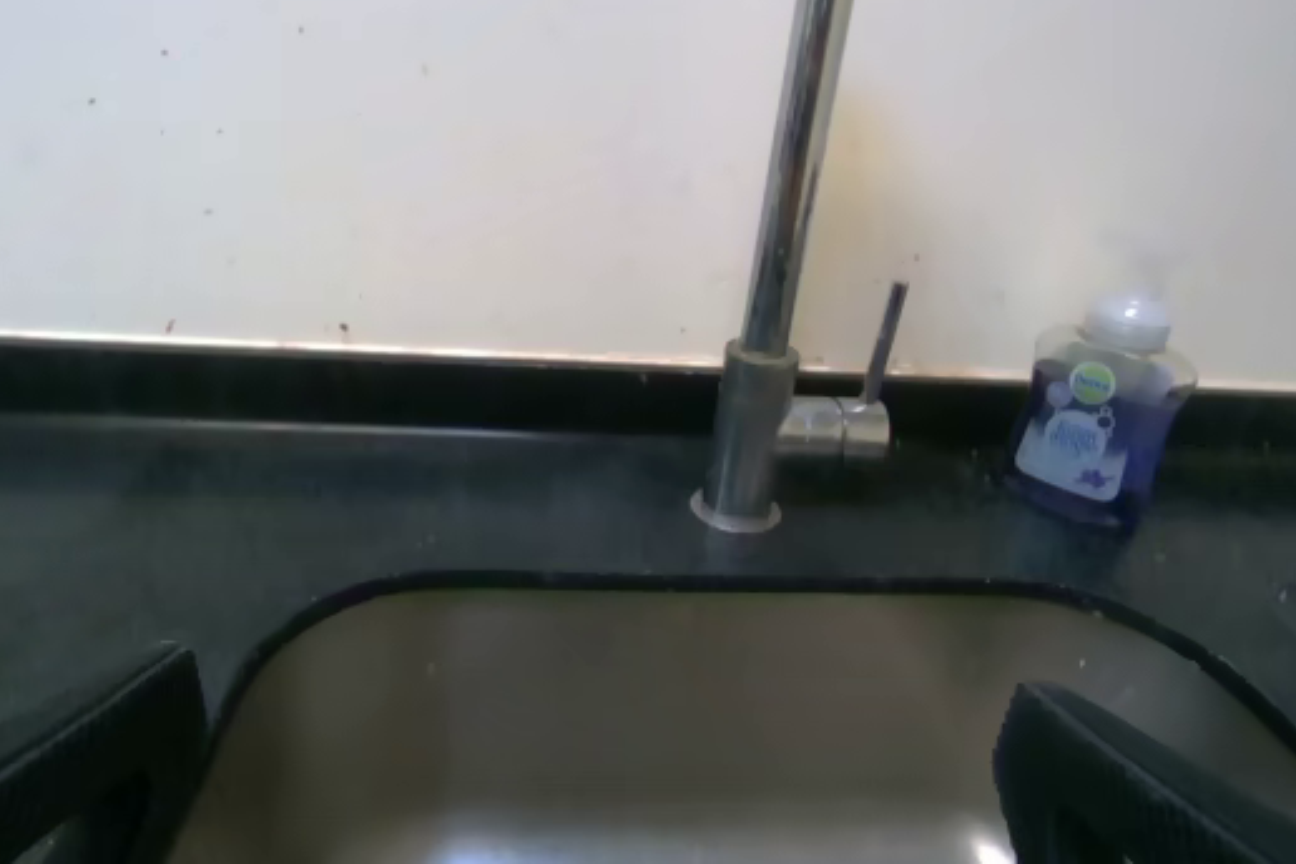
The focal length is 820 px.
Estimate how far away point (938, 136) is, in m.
0.429
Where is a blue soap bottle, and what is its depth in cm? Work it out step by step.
Location: (1113, 383)
Opposite edges: (1075, 517), (1135, 294)
Size in pixels = √((1135 − 1075)² + (517 − 294)²) = 231 px
True size ≈ 11.3 cm
Depth = focal length × true size ÷ size in pixels = 820 × 11.3 ÷ 231 = 40.1 cm
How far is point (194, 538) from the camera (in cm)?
35.7
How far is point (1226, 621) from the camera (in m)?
0.344
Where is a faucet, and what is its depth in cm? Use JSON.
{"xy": [772, 425], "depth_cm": 37.2}
